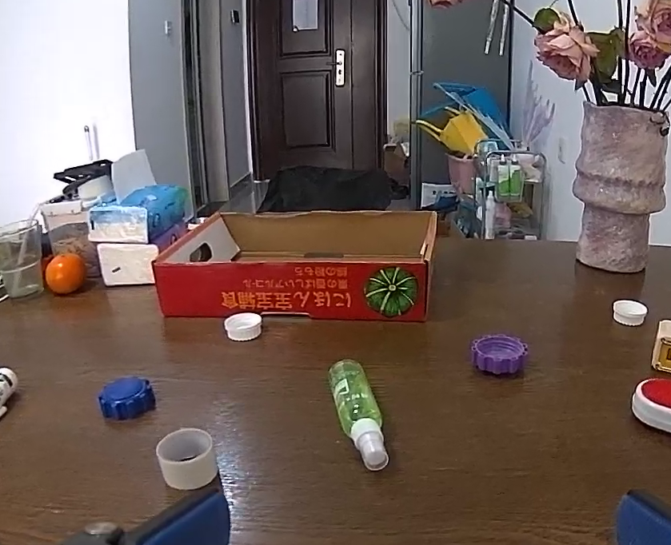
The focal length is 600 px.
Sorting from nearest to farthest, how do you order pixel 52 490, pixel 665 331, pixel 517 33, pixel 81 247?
pixel 52 490 → pixel 665 331 → pixel 81 247 → pixel 517 33

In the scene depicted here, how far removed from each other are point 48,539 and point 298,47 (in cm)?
494.3

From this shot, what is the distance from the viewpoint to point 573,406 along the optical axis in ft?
1.572

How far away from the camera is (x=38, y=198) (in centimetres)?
311.9

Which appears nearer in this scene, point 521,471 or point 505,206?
point 521,471

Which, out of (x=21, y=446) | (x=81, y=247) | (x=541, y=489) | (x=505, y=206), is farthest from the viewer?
(x=505, y=206)

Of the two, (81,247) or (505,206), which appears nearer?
(81,247)

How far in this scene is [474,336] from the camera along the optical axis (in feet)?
2.023

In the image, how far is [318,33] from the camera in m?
4.780

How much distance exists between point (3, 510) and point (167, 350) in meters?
0.273

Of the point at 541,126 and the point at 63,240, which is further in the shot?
the point at 541,126

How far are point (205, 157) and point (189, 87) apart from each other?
573 mm

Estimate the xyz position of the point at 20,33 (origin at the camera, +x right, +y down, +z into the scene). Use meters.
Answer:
(-1.786, -1.371, 2.802)

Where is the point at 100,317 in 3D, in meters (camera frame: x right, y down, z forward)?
(-0.307, 0.050, 0.732)

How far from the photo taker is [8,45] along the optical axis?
2828 millimetres

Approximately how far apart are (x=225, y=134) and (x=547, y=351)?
4.228 m

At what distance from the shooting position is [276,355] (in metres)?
0.607

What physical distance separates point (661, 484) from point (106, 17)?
10.436 ft

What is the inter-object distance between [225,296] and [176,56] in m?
3.287

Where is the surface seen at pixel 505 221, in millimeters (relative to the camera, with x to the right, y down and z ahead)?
(676, -213, 2325)

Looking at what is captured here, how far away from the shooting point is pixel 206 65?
4.213m

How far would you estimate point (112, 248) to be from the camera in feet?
2.683

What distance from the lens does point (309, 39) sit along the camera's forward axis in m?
4.805
